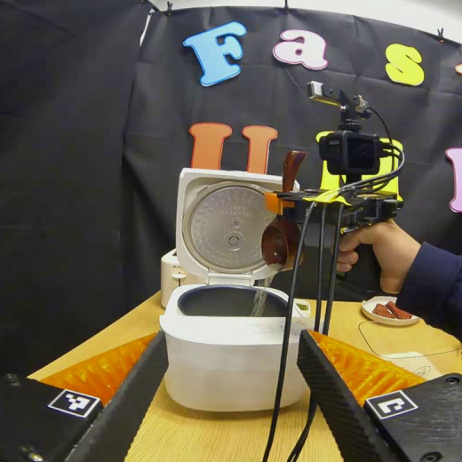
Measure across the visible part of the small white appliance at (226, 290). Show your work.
Physical span ≈ 20.2 cm
Edges: (175, 285), (288, 298)
Span in pixels = √((288 − 175)² + (298 − 285)²) = 114 px
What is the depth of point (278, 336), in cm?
29.6
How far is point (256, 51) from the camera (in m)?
0.921
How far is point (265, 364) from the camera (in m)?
0.281
